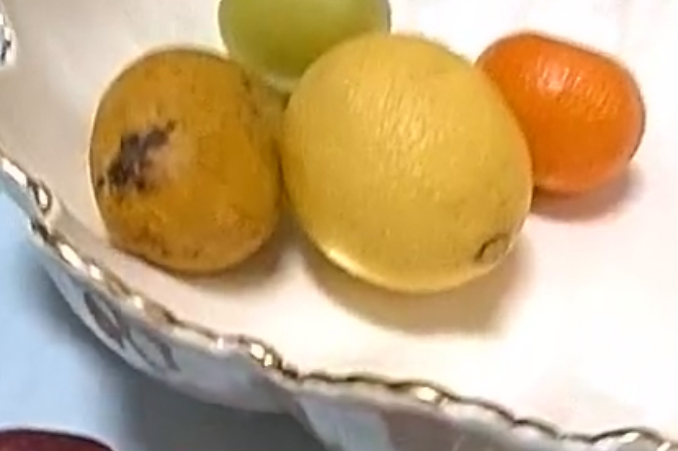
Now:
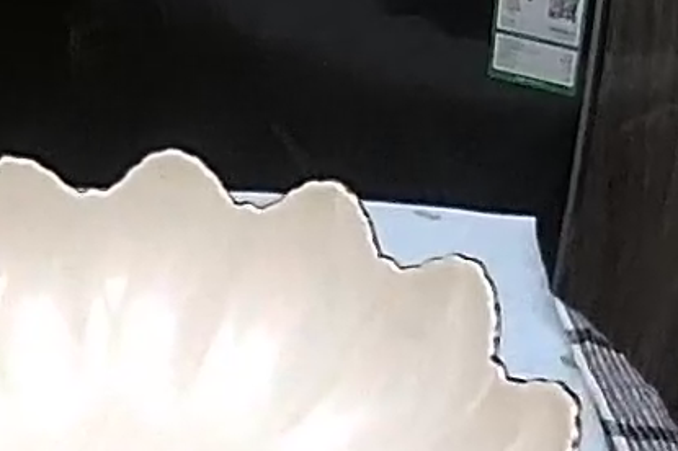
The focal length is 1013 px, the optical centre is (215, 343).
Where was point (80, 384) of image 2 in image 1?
[505, 11]
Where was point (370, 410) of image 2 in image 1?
out of view
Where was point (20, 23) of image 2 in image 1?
out of view
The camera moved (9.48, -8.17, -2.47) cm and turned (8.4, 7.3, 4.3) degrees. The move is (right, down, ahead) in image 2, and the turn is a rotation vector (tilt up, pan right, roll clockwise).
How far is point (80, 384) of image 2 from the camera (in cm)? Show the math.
In image 1: (505, 11)
Lens distortion: too large to triangulate
Depth by eye ≈ 35.6 cm
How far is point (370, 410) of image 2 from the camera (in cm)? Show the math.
In image 1: out of view, so can't triangulate
Depth by eye ≈ 31.5 cm
